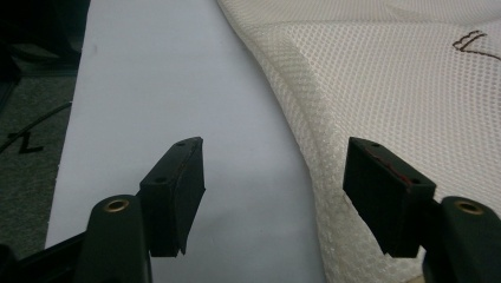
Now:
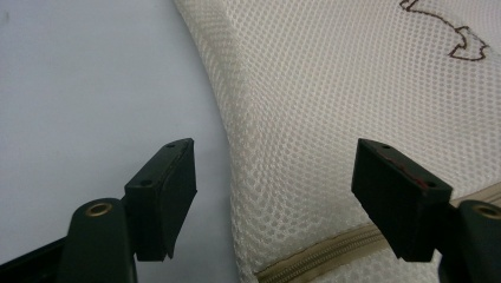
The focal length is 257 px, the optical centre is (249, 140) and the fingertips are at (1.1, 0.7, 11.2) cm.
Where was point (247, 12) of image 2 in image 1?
[315, 48]
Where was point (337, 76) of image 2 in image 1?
[401, 109]
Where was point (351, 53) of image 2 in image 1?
[412, 88]
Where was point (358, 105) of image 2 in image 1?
[426, 137]
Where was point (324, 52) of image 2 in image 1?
[387, 86]
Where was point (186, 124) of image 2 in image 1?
[259, 149]
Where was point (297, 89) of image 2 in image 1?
[365, 120]
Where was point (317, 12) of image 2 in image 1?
[377, 50]
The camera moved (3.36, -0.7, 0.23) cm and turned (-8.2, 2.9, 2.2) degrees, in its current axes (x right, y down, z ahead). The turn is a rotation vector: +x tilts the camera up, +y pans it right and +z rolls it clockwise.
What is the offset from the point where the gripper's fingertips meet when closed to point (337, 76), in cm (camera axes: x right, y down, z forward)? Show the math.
Match in image 1: (401, 109)
Lens distortion: small
Corrected for the turn = (401, 109) rotated by (8.2, -2.9, -2.2) degrees = (386, 67)
Disparity in x = 386 - 337 = 49 px
Pixels from centre = 386 - 249 = 137 px
Depth = (focal length * move right - pixels from centre * move ahead) / disparity = (257 * 3.36 - 137 * 0.23) / 49 = (863.52 - 31.51) / 49 = 832.01 / 49 = 17.0 cm
Right of the camera = (x - centre x) * depth / focal length = (337 - 249) * 17.0 / 257 = 5.8 cm
Down from the camera = (y - centre y) * depth / focal length = (76 - 140) * 17.0 / 257 = -4.2 cm
From the fingertips = (right, down, depth) - fingertips = (5.8, -4.2, 17.0) - (1.1, 0.7, 11.2) = (4.7, -4.9, 5.8) cm
Between the fingers? no
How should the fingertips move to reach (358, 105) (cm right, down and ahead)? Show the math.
Match in image 1: (426, 137)
Lens distortion: small
Corrected for the turn = (426, 137) rotated by (8.2, -2.9, -2.2) degrees = (409, 94)
Disparity in x = 409 - 358 = 51 px
Pixels from centre = 409 - 249 = 160 px
Depth = (focal length * move right - pixels from centre * move ahead) / disparity = (257 * 3.36 - 160 * 0.23) / 51 = (863.52 - 36.8) / 51 = 826.72 / 51 = 16.2 cm
Right of the camera = (x - centre x) * depth / focal length = (358 - 249) * 16.2 / 257 = 6.9 cm
Down from the camera = (y - centre y) * depth / focal length = (105 - 140) * 16.2 / 257 = -2.2 cm
From the fingertips = (right, down, depth) - fingertips = (6.9, -2.2, 16.2) - (1.1, 0.7, 11.2) = (5.8, -2.9, 5.0) cm
Between the fingers? no
